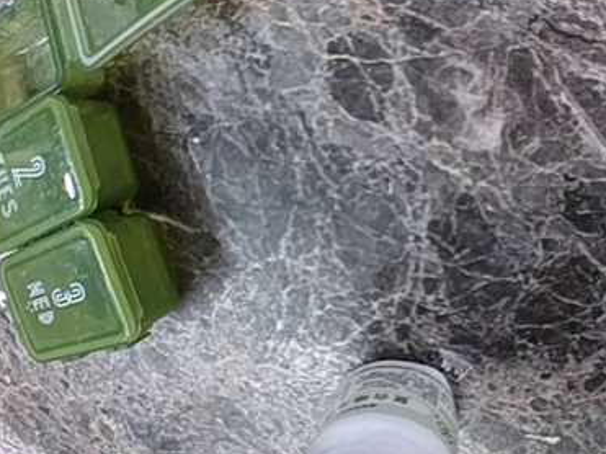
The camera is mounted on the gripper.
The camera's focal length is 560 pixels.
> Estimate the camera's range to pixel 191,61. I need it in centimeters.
13 cm
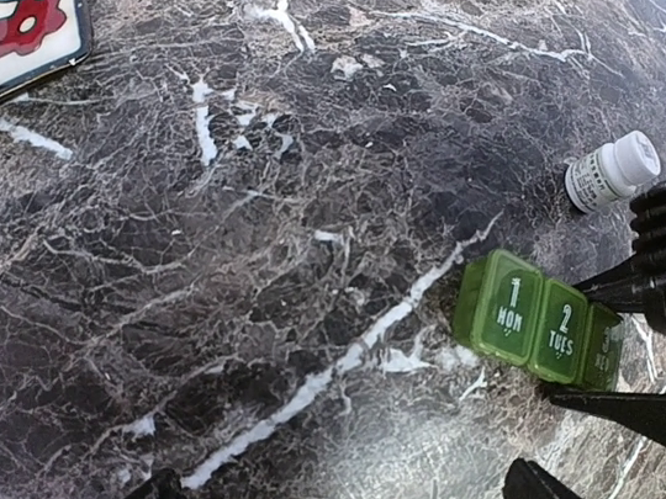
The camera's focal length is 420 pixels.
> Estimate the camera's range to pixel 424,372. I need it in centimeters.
16 cm
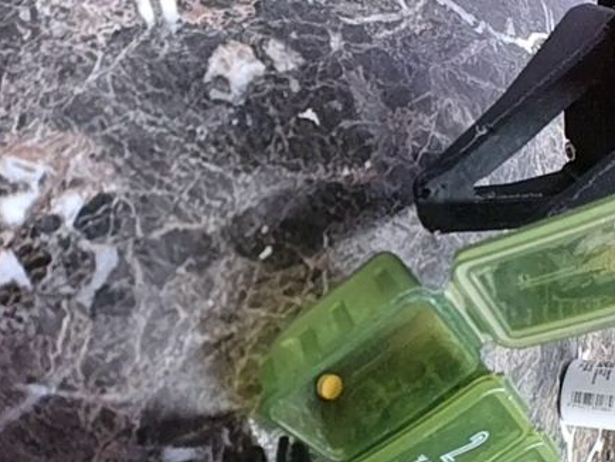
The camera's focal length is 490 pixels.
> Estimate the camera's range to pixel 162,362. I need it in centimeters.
9 cm
